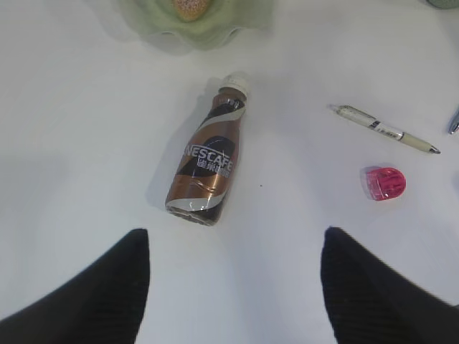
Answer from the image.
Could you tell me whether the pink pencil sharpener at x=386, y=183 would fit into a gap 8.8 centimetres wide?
yep
